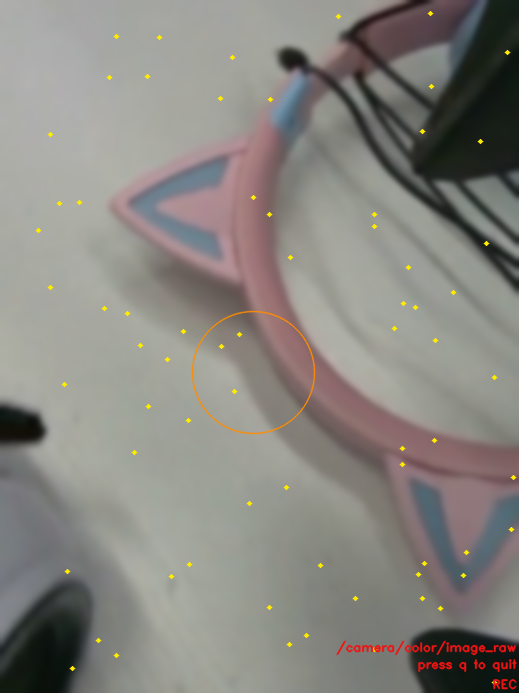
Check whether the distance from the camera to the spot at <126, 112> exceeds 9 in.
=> yes
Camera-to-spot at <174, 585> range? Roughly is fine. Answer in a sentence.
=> The z-distance from the camera to the spot at <174, 585> is 9 in.
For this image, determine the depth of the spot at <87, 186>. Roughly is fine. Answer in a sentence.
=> The camera's distance to the spot at <87, 186> comes out to 11 in.
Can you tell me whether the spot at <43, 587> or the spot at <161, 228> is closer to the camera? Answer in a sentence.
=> Between the spot at <43, 587> and the spot at <161, 228>, the one more in the foreground is the spot at <43, 587>.
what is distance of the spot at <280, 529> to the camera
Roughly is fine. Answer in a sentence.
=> From the lens, the spot at <280, 529> is about 9 in away.
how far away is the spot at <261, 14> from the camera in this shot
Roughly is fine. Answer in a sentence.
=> Relative to the camera, the spot at <261, 14> sits at a depth of 13 in.
